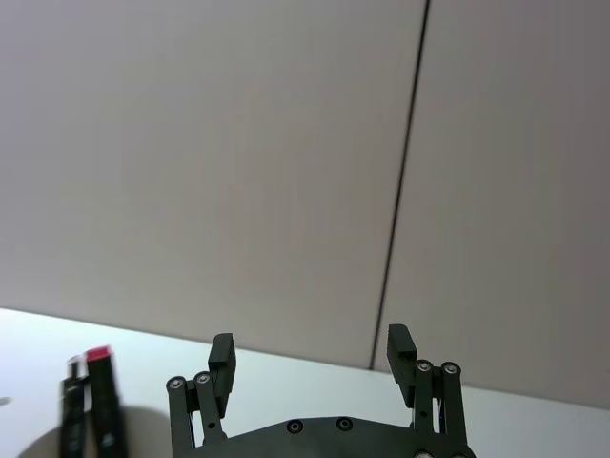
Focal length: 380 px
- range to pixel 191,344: 45.3 cm.
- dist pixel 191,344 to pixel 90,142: 25.4 cm.
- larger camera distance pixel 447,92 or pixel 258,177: Pixel 258,177.
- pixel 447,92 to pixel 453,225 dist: 12.0 cm.
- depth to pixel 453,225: 35.1 cm.
